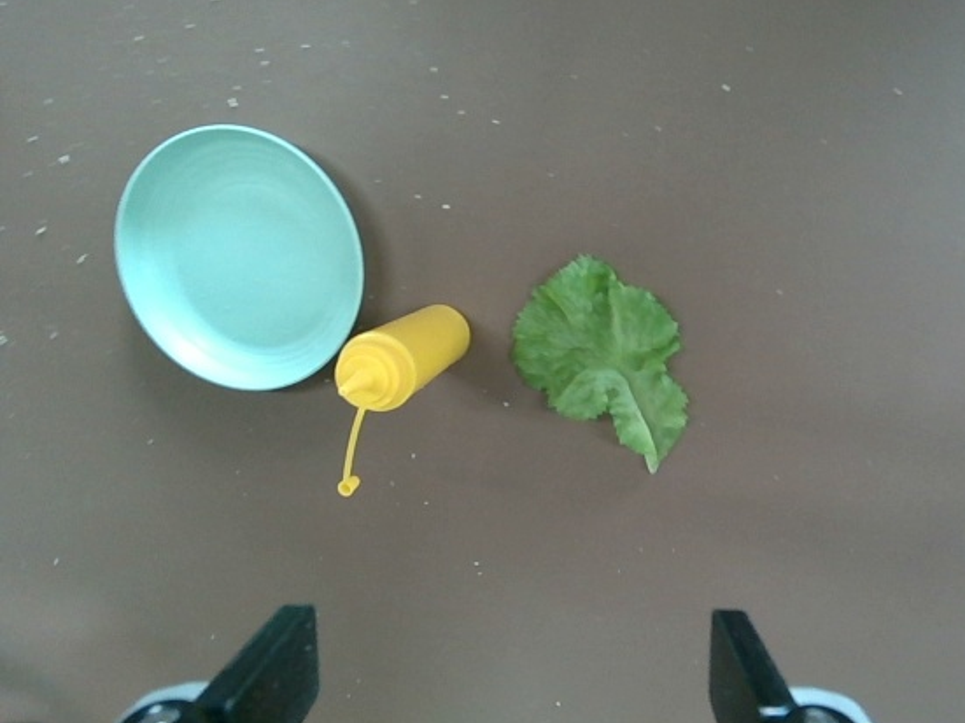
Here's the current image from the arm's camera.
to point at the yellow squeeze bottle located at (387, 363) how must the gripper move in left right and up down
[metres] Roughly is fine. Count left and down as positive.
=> 0.09, -0.04
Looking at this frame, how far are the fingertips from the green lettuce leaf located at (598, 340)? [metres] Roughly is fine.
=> 0.36
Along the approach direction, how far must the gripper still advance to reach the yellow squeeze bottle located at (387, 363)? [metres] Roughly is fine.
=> 0.23
